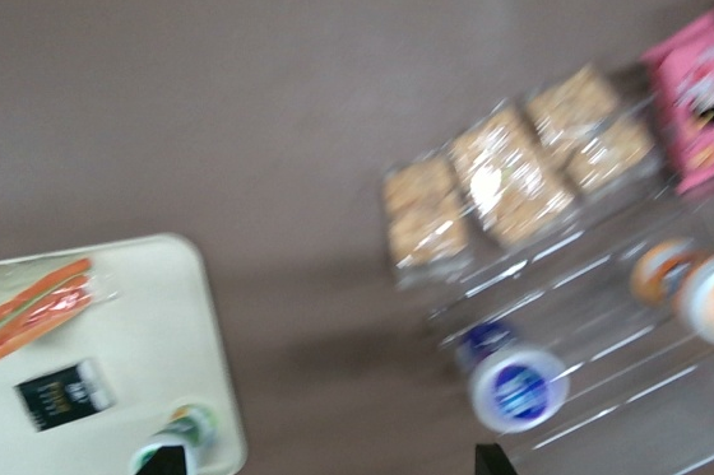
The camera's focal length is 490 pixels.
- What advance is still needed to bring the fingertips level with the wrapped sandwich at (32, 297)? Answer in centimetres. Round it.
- 27 centimetres
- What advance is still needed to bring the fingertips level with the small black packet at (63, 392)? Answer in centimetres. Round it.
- 32 centimetres
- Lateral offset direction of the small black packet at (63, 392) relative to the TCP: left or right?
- left
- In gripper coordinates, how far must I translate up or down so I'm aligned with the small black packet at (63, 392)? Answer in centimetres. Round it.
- 10 centimetres down
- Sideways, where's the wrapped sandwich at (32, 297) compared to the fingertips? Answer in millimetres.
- 285 millimetres to the left
